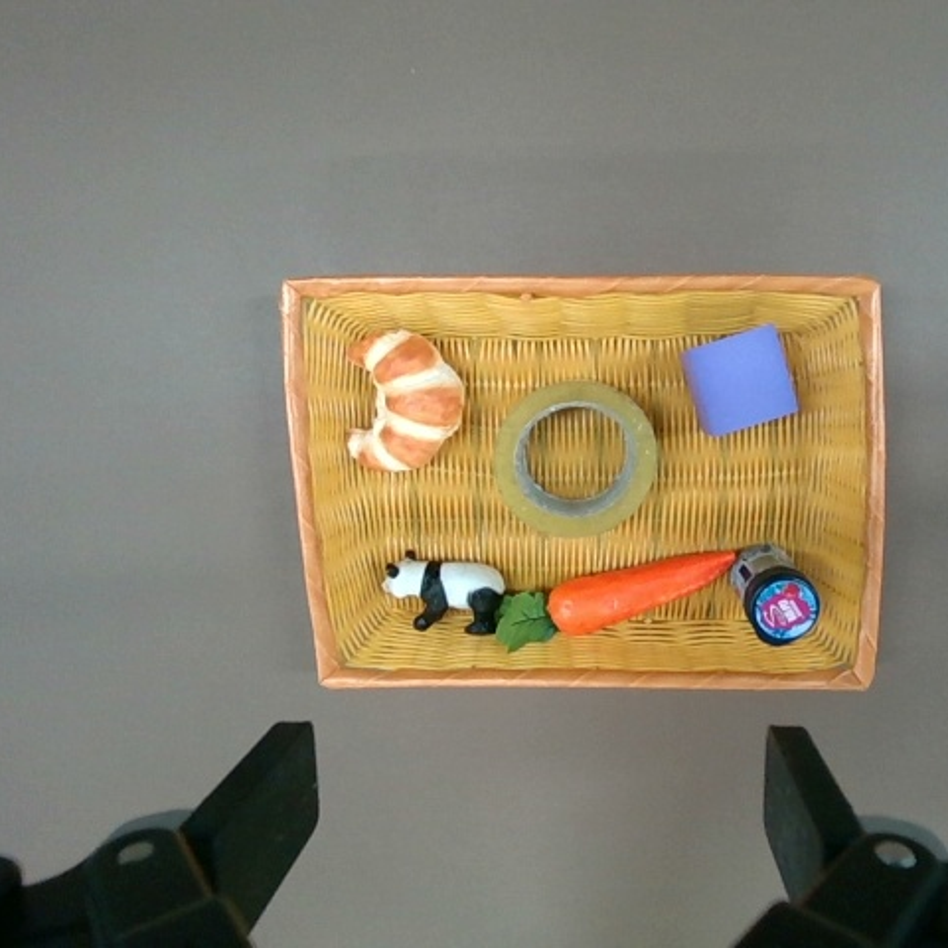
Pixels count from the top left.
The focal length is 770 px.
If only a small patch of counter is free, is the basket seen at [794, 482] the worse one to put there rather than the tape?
yes

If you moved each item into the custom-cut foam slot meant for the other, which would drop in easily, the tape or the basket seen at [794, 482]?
the tape

